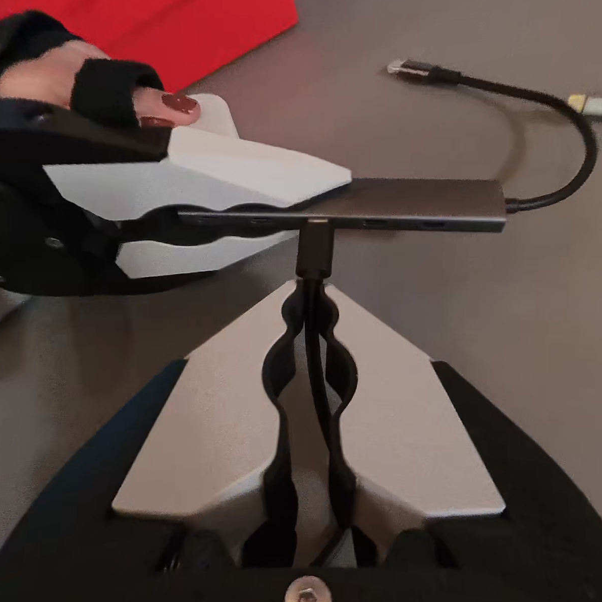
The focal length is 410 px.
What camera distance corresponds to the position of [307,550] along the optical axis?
15.3cm

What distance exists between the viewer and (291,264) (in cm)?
21.7

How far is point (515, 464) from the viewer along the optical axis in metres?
0.069

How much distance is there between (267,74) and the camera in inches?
11.76

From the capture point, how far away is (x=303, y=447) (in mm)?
171

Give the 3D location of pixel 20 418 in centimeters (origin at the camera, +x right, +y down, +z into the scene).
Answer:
(-15.6, 6.6, 22.8)

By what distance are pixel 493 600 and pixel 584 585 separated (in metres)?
0.016

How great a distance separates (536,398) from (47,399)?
24.5 cm

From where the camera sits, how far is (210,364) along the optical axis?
95 mm

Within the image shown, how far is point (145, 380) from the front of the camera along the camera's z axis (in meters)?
0.213

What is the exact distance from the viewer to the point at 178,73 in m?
0.309

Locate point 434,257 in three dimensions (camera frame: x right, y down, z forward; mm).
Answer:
(64, -20, 192)

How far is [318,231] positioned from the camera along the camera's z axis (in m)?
0.149

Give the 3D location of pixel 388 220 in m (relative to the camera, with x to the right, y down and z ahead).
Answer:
(0.032, -0.029, 0.148)
